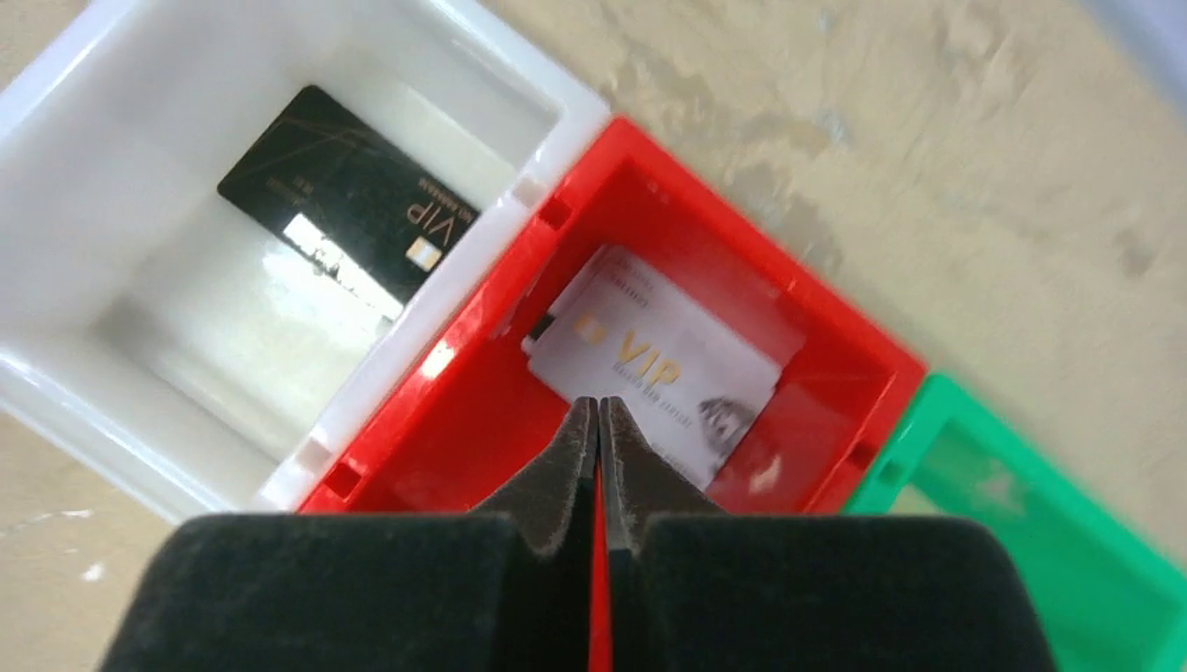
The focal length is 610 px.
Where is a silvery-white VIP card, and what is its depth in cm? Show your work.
Pixel: (631, 343)
Edge pixels: (564, 302), (747, 429)
Apparent size = sqrt((747 - 564)**2 + (429 - 302)**2) = 223 px
Physical size ~ 8.8 cm
Depth = focal length * physical size / apparent size = 610 * 8.8 / 223 = 24.1 cm
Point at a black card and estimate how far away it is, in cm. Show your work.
Pixel: (324, 181)
Edge pixels: (305, 256), (390, 144)
Apparent size = sqrt((390 - 305)**2 + (256 - 144)**2) = 141 px
Physical size ~ 5.3 cm
Depth = focal length * physical size / apparent size = 610 * 5.3 / 141 = 22.9 cm
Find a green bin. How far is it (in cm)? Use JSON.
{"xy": [958, 468], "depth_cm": 21.0}
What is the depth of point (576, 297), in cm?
23.7
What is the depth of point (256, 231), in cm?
22.6
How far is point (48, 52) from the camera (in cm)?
15.0
